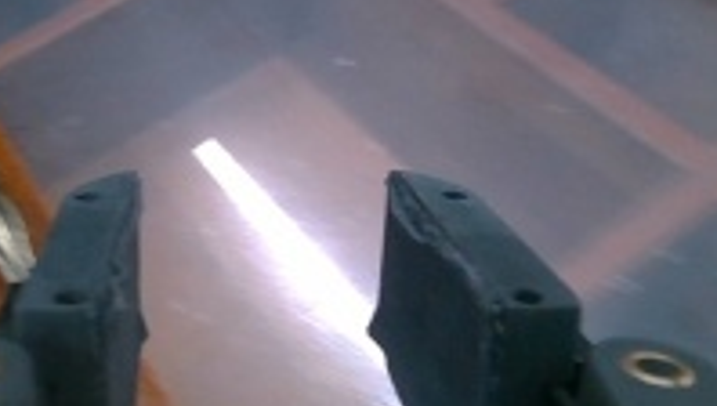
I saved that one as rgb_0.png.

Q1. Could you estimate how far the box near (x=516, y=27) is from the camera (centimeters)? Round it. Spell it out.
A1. twenty-one centimetres

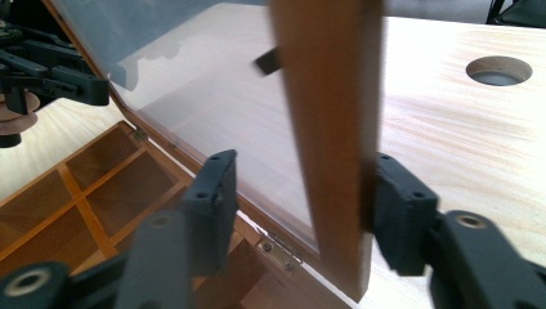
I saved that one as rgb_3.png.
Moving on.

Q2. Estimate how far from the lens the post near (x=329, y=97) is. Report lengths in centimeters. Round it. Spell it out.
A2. six centimetres

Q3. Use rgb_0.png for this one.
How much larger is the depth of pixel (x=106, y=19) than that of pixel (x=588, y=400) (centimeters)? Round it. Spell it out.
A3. fourteen centimetres

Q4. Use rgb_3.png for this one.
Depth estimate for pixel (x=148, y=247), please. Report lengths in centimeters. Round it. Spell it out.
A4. six centimetres

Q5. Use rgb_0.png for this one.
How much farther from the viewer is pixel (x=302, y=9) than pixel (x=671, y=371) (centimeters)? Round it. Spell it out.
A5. fourteen centimetres

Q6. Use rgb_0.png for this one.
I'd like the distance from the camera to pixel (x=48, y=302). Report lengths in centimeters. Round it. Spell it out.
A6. seven centimetres

